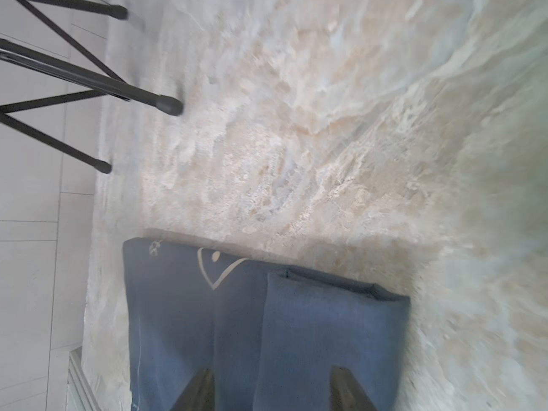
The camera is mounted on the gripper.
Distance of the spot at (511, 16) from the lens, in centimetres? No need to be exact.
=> 13cm
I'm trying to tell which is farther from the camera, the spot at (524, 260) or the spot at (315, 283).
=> the spot at (315, 283)
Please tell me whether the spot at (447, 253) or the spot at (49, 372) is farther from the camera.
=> the spot at (49, 372)
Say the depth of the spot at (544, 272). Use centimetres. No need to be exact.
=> 12cm
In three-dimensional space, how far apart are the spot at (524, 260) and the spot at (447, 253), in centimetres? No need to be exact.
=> 3cm
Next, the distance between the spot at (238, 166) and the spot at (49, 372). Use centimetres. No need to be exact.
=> 74cm
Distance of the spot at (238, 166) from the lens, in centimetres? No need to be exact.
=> 27cm
